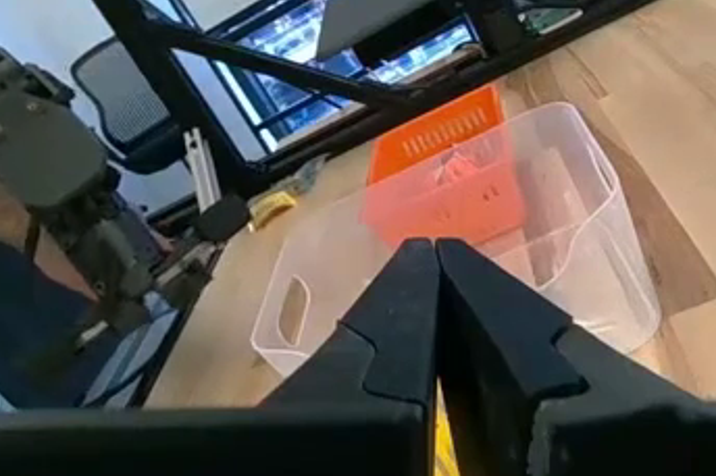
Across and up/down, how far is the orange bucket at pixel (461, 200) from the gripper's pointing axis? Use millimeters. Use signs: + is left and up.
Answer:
(-40, -129)
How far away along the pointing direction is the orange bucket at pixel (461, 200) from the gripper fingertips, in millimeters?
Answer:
307
